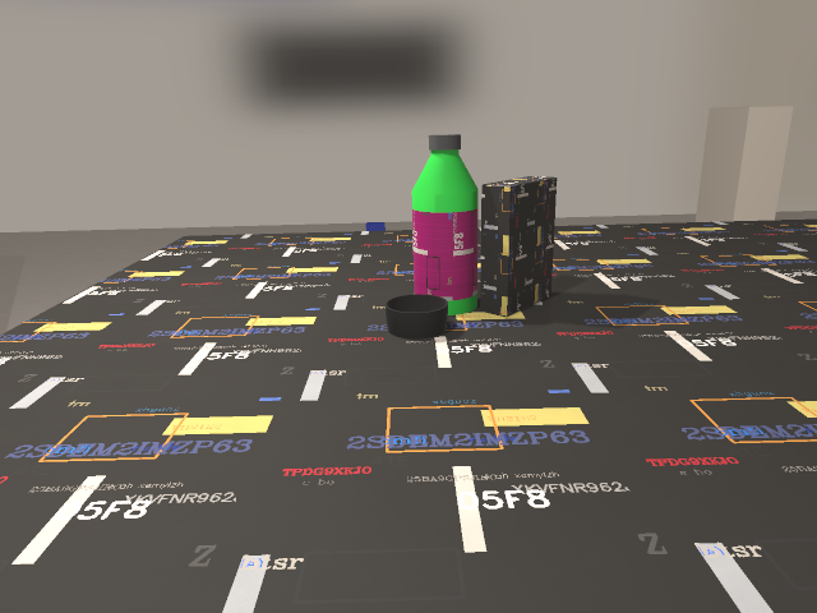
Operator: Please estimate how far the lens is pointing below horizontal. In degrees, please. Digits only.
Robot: 18
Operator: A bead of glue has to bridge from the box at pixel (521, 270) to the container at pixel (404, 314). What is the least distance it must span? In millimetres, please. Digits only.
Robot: 48
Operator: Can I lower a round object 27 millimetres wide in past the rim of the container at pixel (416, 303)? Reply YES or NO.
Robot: YES
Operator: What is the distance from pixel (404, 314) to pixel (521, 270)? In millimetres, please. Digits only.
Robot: 133
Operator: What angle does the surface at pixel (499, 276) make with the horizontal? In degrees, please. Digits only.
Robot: 90
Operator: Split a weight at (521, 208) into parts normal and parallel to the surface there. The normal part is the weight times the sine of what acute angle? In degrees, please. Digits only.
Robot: 0
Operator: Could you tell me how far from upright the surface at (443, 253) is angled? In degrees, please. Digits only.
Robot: 0
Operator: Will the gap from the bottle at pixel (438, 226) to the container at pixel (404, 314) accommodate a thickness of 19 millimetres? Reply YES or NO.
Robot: NO
